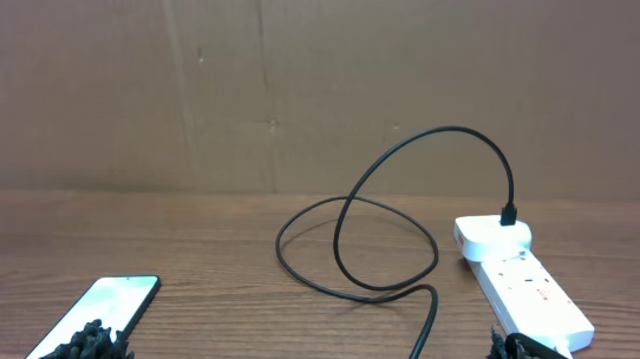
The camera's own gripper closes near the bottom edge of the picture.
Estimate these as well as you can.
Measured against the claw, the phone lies left.
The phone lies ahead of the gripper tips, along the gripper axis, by 24.6 centimeters.
